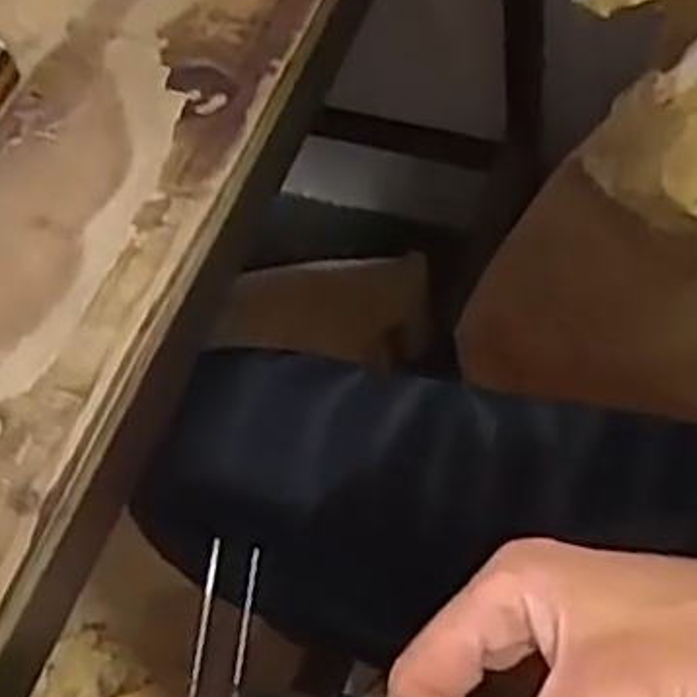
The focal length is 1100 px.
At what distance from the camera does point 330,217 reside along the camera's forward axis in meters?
1.28

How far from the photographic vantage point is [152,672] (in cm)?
106.4

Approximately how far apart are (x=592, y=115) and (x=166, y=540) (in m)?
0.68

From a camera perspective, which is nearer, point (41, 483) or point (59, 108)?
point (41, 483)

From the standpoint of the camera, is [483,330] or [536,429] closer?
[536,429]

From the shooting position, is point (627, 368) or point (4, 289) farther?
point (627, 368)

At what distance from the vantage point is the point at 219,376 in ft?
1.57

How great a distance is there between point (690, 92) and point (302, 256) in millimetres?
692

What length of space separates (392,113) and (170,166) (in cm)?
68.1

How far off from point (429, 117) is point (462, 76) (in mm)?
61

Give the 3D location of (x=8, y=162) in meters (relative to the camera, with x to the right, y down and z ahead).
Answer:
(-0.143, -0.078, 0.458)

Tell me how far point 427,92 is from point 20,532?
779 mm

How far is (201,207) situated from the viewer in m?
0.43

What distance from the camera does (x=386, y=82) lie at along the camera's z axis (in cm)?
105.9

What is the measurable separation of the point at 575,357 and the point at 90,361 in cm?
45.7

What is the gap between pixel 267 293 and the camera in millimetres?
1210

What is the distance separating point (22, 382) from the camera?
403 millimetres

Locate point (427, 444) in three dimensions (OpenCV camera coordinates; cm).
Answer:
(3.2, 3.9, 45.0)

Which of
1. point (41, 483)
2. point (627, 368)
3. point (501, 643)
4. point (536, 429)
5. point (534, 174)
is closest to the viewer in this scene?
point (501, 643)

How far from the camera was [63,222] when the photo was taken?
438 millimetres

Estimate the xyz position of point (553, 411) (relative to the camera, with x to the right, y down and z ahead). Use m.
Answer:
(0.089, 0.027, 0.486)

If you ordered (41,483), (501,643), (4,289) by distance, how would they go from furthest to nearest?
(4,289), (41,483), (501,643)

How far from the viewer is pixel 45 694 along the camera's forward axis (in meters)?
1.06
